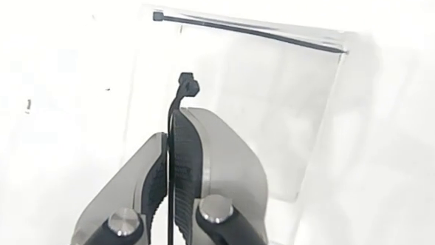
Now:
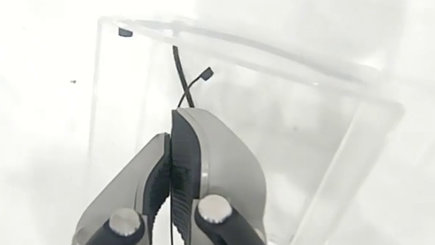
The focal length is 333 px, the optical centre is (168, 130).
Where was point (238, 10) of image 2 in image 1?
[244, 20]
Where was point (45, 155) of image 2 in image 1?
[77, 161]
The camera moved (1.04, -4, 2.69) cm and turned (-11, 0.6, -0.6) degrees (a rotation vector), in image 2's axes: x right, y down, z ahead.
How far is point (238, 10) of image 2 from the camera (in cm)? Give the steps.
Same point in image 1: (244, 20)
Lens distortion: small
Without the rotation = (244, 20) rotated by (11, -0.6, 0.6) degrees = (248, -55)
Shift in y = -55 - 10 = -65 px
Pixels from centre = -55 - 130 = -185 px
Depth = (focal length · move down - pixels from centre · move ahead) / shift = (333 · (-4) - (-185) · 2.69) / (-65) = (-1332 - (-497.65)) / (-65) = -834.35 / (-65) = 12.8 cm
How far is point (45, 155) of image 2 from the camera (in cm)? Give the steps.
Same point in image 1: (77, 161)
Lens distortion: small
Without the rotation = (77, 161) rotated by (11, -0.6, 0.6) degrees = (73, 96)
Shift in y = 96 - 155 = -59 px
Pixels from centre = 96 - 130 = -34 px
Depth = (focal length · move down - pixels from centre · move ahead) / shift = (333 · (-4) - (-34) · 2.69) / (-59) = (-1332 - (-91.46)) / (-59) = -1240.54 / (-59) = 21.0 cm
